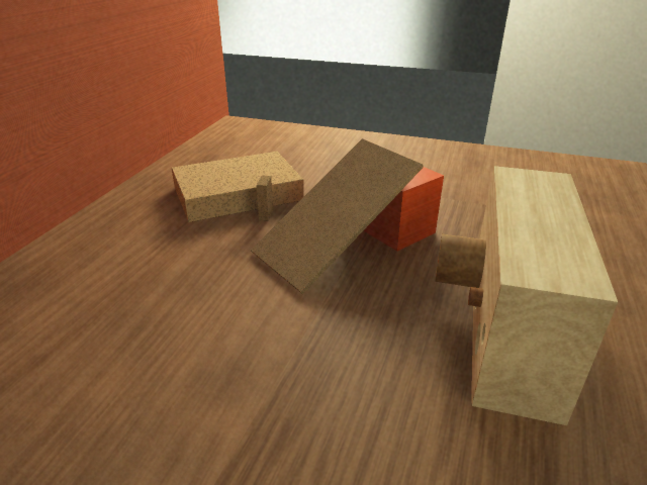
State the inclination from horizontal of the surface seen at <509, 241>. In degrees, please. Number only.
0
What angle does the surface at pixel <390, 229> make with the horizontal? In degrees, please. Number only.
90
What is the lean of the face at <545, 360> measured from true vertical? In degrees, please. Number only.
0
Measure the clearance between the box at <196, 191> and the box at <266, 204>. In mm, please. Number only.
5
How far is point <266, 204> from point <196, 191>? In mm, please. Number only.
95
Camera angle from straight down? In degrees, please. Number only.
58
